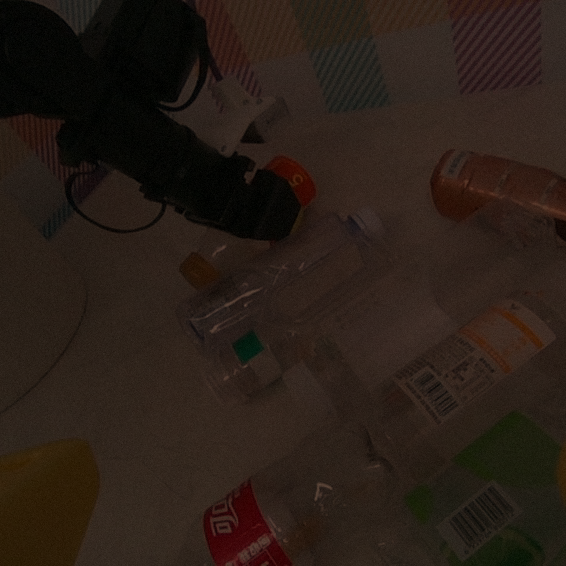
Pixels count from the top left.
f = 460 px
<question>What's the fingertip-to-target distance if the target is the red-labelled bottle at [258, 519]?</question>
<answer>Close to 16.2 cm.</answer>
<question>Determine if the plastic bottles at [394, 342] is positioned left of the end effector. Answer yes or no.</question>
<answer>No</answer>
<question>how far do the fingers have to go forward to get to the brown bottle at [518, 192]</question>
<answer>Still 25.2 cm.</answer>
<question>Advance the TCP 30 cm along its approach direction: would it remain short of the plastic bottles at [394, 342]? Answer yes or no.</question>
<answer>No</answer>
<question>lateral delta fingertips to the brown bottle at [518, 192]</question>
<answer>Looks like 13.8 cm right.</answer>
